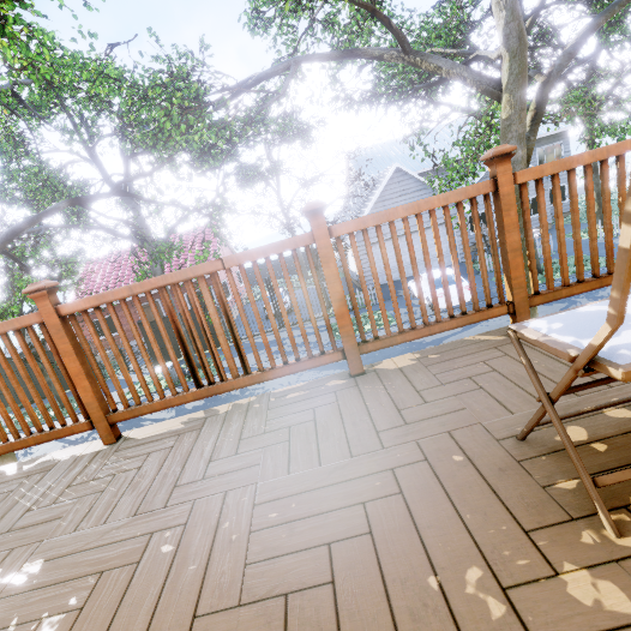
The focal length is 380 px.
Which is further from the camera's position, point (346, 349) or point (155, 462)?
point (346, 349)

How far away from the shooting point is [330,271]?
232 centimetres

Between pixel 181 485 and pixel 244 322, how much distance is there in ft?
3.27

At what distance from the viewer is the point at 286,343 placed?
18382 millimetres

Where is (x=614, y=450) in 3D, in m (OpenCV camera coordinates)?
(1.01, 0.46, 1.29)

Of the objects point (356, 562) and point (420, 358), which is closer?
point (356, 562)

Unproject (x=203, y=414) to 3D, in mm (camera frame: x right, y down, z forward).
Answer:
(-759, 674, 2544)

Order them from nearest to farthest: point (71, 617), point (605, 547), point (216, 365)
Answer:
point (605, 547) < point (71, 617) < point (216, 365)

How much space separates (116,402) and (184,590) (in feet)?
59.3

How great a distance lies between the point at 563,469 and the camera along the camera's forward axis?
1269mm

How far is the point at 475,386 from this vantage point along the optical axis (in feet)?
6.38

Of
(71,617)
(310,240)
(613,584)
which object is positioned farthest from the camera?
(310,240)

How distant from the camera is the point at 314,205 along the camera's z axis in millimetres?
2212

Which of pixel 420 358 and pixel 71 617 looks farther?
pixel 420 358

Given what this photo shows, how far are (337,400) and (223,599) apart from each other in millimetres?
1226

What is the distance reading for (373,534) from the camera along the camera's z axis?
121 cm

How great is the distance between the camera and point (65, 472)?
7.40 feet

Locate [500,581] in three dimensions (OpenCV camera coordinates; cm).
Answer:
(48, 69, 96)

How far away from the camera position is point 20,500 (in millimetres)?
2055

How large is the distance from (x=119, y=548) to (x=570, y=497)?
1.63 m

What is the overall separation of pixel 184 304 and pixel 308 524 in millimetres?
1519

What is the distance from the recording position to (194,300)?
2344 millimetres

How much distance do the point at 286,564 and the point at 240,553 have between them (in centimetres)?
19
